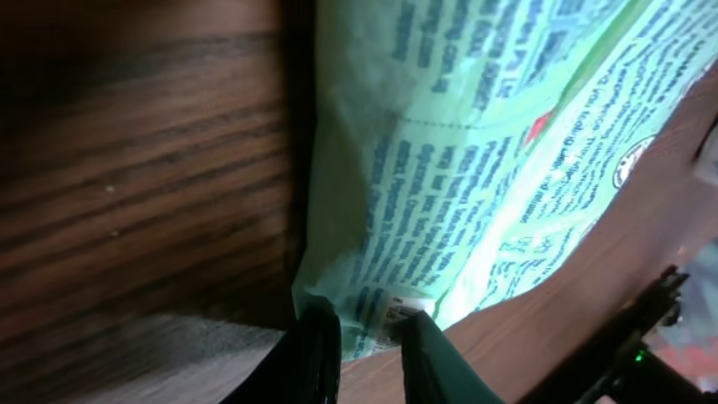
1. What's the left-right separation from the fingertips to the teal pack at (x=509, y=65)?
20 mm to the right
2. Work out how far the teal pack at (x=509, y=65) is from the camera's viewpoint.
About 51 mm
